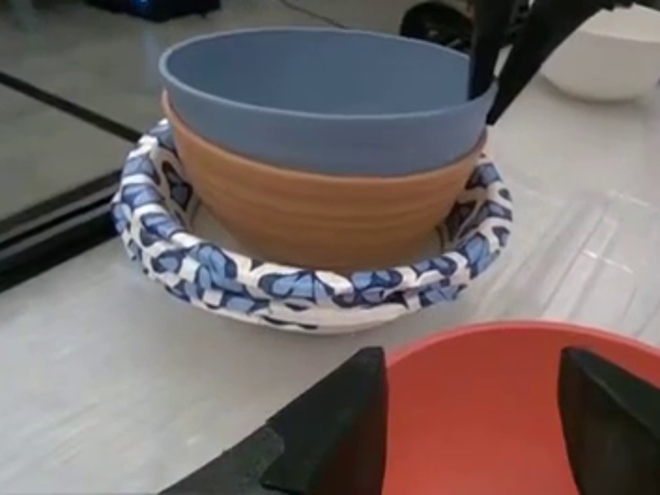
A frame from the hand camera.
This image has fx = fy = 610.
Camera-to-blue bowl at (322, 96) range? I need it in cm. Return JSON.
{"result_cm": 34.4}
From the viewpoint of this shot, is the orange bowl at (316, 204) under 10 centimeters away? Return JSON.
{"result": false}
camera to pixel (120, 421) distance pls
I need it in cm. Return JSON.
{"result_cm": 26.5}
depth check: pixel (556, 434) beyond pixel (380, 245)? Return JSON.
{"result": false}
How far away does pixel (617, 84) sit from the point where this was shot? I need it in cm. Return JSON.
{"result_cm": 53.7}
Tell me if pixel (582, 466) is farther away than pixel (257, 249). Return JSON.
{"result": false}
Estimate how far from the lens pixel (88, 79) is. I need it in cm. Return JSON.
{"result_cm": 226.6}
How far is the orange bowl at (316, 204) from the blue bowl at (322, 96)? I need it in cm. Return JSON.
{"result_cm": 11.7}
